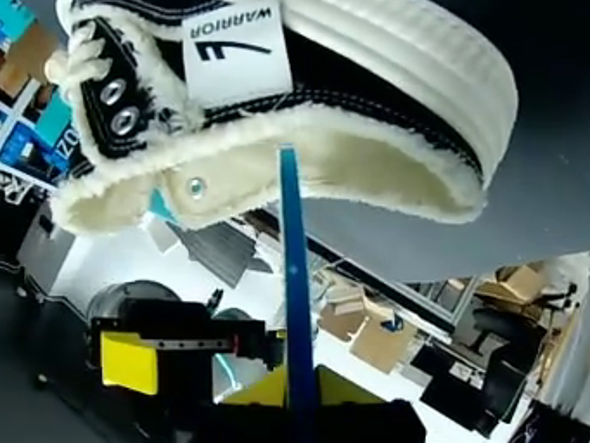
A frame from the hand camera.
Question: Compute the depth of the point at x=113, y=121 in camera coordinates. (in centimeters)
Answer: 11.4 centimeters.

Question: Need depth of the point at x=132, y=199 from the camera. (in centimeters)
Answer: 16.3 centimeters.

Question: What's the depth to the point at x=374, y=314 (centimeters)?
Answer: 171.7 centimeters.

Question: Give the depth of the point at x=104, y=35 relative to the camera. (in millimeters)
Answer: 132 millimeters.

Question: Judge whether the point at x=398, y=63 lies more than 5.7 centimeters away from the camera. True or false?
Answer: True.

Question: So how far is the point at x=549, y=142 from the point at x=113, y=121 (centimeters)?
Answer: 16.7 centimeters.

